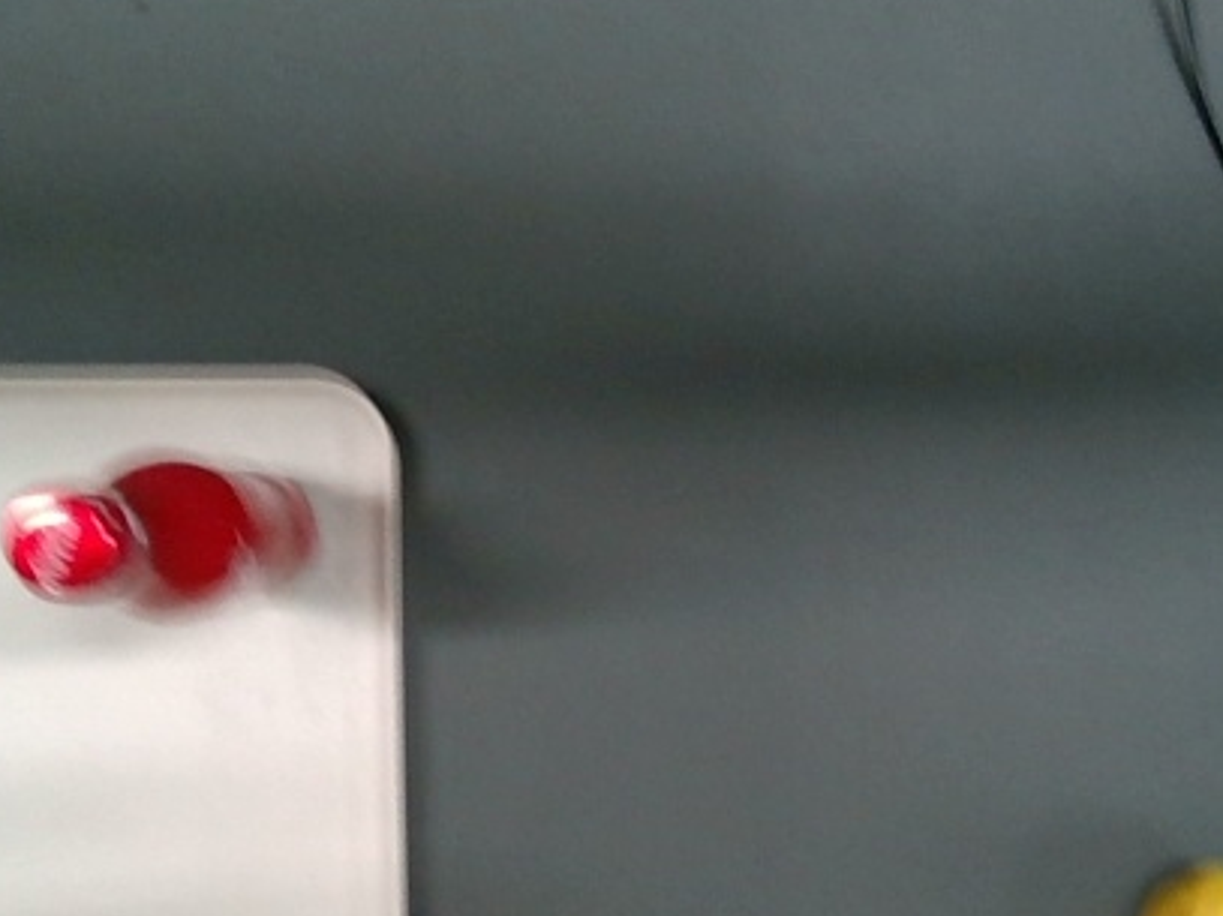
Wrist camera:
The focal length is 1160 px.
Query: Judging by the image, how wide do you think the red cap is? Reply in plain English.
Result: The real-world width of the red cap is close to 3.2 centimeters.
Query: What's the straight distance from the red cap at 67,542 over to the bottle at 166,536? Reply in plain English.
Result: Going straight from the red cap at 67,542 to the bottle at 166,536 covers 3.2 centimeters.
